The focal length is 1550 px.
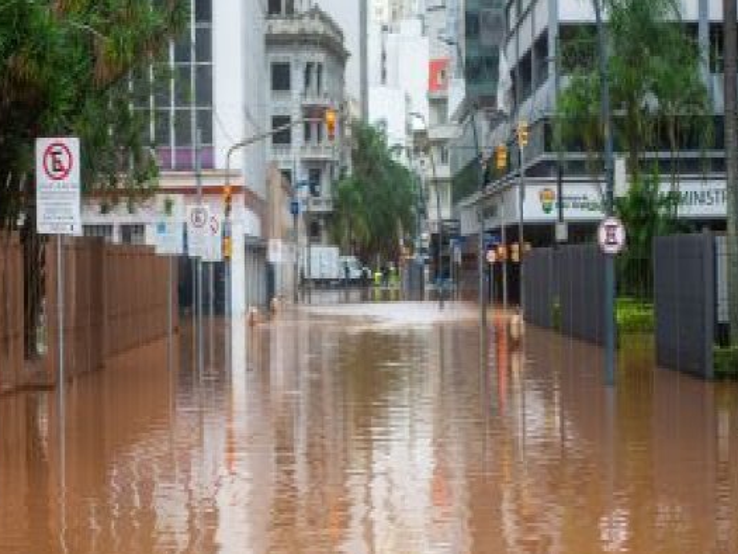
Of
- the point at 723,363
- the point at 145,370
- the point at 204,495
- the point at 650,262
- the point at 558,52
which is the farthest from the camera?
the point at 558,52

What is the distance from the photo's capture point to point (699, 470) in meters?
14.5

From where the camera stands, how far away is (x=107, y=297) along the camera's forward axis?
106 feet

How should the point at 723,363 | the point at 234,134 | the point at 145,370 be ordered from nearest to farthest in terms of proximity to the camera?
the point at 723,363 < the point at 145,370 < the point at 234,134

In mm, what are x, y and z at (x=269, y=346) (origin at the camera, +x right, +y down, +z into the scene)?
(-2475, 1725, 38331)

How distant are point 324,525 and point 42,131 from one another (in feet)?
45.9

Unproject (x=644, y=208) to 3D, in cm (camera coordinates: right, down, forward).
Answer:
(681, -169, 3832)

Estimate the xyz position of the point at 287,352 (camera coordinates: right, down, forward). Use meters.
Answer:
(-1.88, 1.74, 35.68)

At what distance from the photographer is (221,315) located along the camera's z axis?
63.1m

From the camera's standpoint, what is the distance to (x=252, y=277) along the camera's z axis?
7230 centimetres

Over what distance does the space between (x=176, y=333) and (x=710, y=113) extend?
18234 mm

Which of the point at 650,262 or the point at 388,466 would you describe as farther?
the point at 650,262

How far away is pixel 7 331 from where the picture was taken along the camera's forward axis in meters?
23.9

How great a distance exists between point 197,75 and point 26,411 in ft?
143

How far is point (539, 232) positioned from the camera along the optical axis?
69.1m

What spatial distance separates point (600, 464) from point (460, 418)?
15.6 ft

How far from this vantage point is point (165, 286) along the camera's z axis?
142 feet

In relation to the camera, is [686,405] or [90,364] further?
[90,364]

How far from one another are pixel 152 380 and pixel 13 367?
3276 mm

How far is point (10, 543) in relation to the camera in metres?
10.9

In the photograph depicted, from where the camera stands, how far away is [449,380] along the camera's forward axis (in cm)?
2621

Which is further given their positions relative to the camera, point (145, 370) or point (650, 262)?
point (650, 262)

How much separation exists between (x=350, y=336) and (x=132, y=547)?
31271mm
